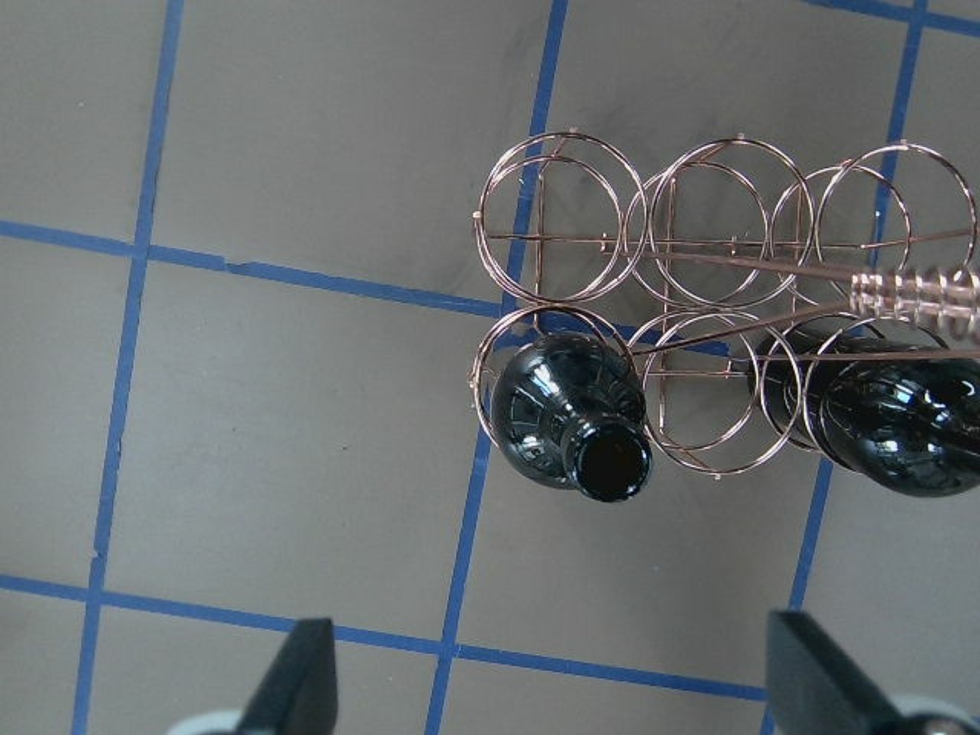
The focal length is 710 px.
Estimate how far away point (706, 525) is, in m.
0.49
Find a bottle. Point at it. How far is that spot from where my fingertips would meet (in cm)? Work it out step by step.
Where the fingertips would meet: at (547, 629), depth ≈ 16.0 cm
Bottle: at (587, 386), depth ≈ 30.4 cm
Ahead = object depth - fingertip depth = 30.4 - 16.0 = 14.4 cm
Right of the fingertips ≈ 2.7 cm
Down from the fingertips ≈ -5.0 cm
Straight-line distance = √(ahead² + right² + down²) = √(14.4² + 2.7² + (-5.0)²) = 15.5 cm
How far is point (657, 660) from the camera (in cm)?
49.8
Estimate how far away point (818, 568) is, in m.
0.49
